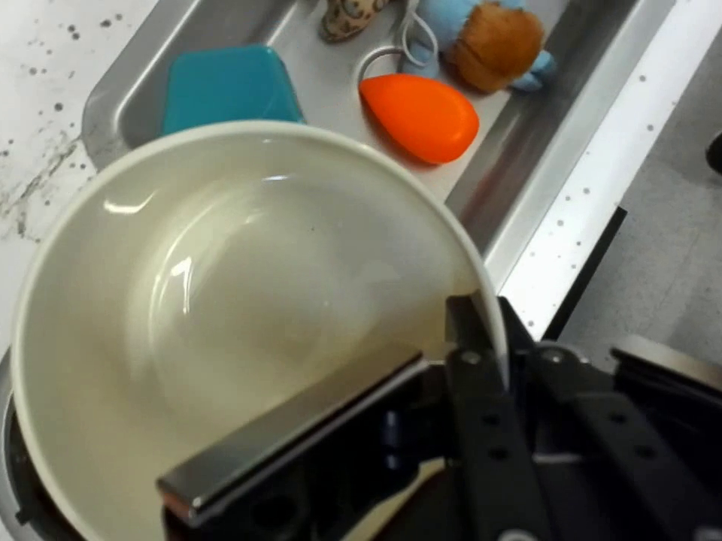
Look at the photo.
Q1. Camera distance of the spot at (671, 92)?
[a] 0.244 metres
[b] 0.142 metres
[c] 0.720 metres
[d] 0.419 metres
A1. a

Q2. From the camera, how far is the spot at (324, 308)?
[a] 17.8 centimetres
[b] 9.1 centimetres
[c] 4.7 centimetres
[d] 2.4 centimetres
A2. a

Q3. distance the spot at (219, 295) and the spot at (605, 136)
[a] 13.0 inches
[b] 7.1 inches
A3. b

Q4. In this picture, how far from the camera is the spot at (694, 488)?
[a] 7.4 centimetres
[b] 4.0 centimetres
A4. a

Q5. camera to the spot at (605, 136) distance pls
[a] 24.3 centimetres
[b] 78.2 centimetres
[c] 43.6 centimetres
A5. a

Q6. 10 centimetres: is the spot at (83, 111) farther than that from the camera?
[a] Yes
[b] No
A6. a

